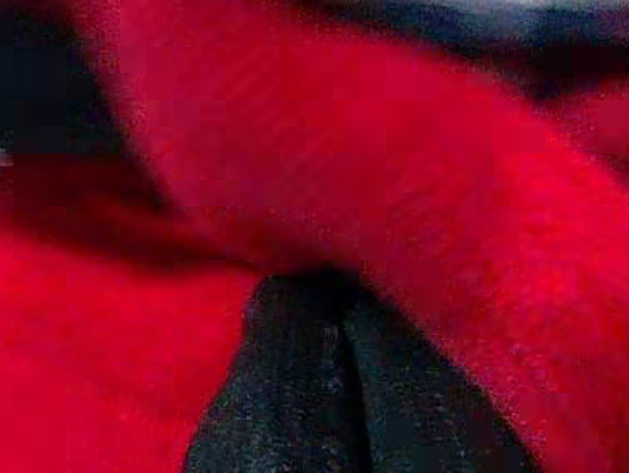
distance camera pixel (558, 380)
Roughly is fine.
Looks like 65 mm.
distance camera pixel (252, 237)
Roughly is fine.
Looks like 76 mm.
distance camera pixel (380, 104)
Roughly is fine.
Looks like 69 mm.
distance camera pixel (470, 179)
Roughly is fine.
Looks like 70 mm.
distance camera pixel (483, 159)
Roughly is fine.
Looks like 71 mm.
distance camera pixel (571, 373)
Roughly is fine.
Looks like 65 mm.
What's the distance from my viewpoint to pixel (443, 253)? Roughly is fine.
Somewhere near 69 mm.
